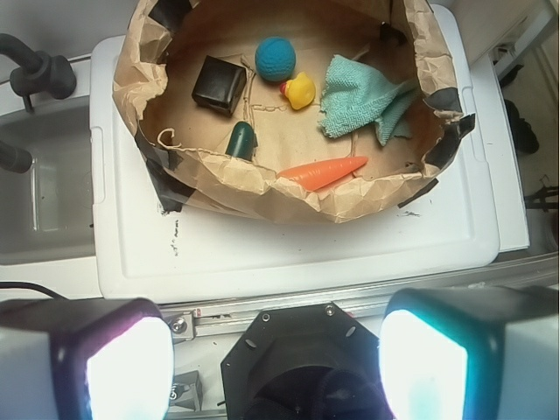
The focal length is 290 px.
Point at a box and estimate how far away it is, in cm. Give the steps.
Pixel: (219, 84)
Opposite edges: (210, 108), (229, 62)
Span in pixels = sqrt((229 - 210)^2 + (108 - 62)^2) = 50 px
Physical span: about 4.9 cm
Depth = focal length * physical span / span in pixels = 290 * 4.9 / 50 = 28.4 cm
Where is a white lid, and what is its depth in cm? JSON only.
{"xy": [289, 241], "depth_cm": 29.5}
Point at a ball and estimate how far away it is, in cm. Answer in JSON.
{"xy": [276, 59], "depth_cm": 27.2}
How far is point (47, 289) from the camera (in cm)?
31.1
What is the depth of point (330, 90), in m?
0.29
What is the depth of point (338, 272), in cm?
29.2
